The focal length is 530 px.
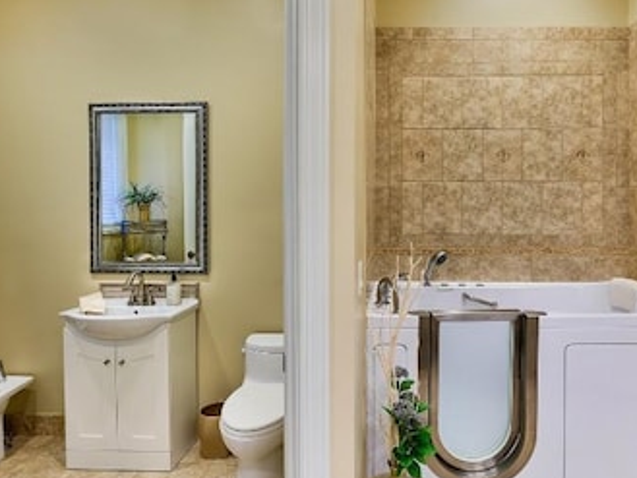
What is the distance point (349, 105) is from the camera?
1.49m

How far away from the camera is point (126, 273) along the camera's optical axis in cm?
309

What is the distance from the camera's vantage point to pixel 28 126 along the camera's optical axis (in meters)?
3.08

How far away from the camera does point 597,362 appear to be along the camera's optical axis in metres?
2.09

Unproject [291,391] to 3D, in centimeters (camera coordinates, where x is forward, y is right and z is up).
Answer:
(154, -7, -42)

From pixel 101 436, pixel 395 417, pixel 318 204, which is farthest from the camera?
pixel 101 436

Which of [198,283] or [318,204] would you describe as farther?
[198,283]

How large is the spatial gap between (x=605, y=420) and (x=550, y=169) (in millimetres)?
1433

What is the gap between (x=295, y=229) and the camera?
4.86 ft

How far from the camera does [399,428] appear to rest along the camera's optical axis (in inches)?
71.3

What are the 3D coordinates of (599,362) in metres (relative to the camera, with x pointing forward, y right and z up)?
(2.08, 1.13, -0.50)

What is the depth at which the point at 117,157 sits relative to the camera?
9.94 ft

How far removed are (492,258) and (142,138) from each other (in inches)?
81.8

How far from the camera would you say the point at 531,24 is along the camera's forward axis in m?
2.89

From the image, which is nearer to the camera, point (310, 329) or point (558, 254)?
point (310, 329)

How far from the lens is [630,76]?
284 cm

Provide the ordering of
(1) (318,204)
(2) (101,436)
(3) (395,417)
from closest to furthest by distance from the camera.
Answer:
(1) (318,204) → (3) (395,417) → (2) (101,436)

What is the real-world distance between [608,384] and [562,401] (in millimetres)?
199

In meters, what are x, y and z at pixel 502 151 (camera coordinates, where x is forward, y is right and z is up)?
(2.97, 1.06, 0.50)

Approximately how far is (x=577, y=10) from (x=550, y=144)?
2.54ft

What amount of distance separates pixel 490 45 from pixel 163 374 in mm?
2490

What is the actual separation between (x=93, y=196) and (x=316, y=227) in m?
2.02

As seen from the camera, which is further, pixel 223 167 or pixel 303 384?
pixel 223 167
